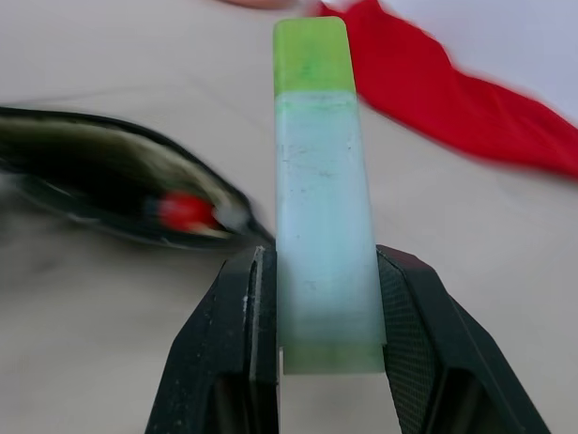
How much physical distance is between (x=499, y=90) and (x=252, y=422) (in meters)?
0.605

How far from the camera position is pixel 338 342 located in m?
0.078

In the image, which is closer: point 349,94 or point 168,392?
point 168,392

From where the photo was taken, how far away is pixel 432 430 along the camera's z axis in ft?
0.207

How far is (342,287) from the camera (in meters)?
0.083

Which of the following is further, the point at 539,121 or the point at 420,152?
the point at 539,121

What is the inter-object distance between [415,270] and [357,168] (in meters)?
0.033

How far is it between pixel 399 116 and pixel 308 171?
355mm

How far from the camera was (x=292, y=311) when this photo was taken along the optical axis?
3.17 inches

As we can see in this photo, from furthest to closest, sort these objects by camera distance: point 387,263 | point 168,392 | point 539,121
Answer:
point 539,121
point 387,263
point 168,392

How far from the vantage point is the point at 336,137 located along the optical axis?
102 mm

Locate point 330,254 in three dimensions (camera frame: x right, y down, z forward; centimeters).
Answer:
(1.0, 0.9, 8.6)

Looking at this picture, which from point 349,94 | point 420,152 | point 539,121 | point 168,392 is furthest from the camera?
point 539,121

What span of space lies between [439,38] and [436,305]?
68.5cm

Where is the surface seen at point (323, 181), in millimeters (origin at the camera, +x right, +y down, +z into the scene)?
(9, -9, 96)

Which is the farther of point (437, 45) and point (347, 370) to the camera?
point (437, 45)

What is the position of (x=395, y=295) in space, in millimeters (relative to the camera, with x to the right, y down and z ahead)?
(22, 16, 75)

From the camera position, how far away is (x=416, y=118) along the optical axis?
427mm

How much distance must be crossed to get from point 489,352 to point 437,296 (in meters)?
0.012

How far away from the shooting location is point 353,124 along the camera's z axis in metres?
0.104

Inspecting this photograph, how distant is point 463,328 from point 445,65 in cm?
57.5

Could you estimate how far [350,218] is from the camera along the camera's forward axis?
91mm

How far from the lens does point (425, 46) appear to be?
562mm
